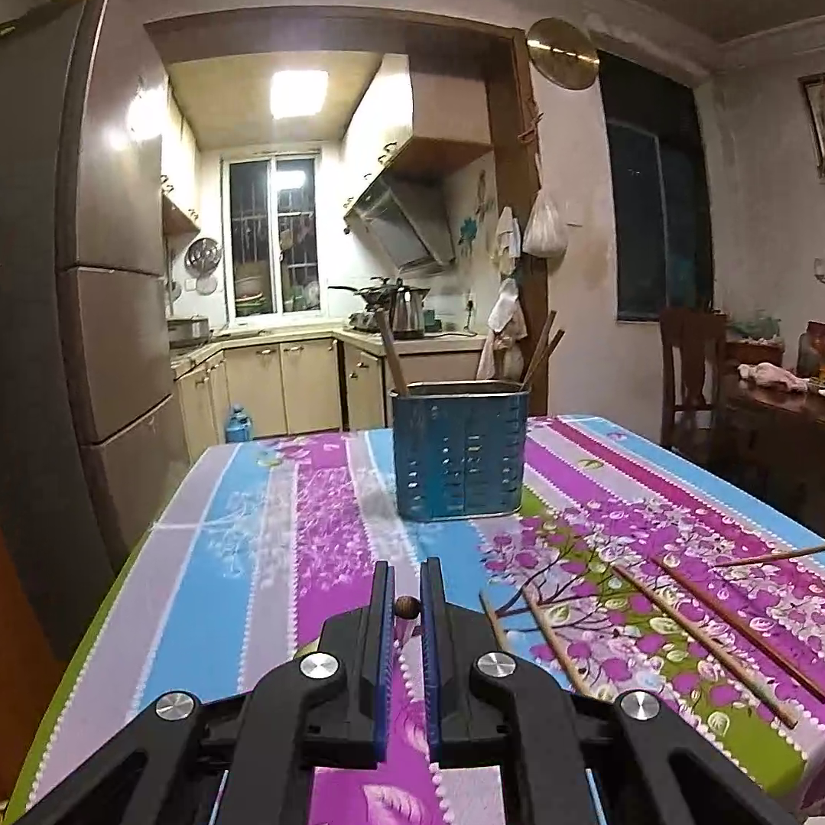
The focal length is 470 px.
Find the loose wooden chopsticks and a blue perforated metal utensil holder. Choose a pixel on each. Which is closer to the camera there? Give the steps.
Loose wooden chopsticks: pixel (738, 621), depth ≈ 30.1 cm
Blue perforated metal utensil holder: pixel (457, 457), depth ≈ 50.5 cm
Comparison: 30.1 < 50.5
Closer to the camera: loose wooden chopsticks
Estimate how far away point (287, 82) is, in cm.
204.2
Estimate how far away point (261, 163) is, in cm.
314.7
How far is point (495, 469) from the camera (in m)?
0.515
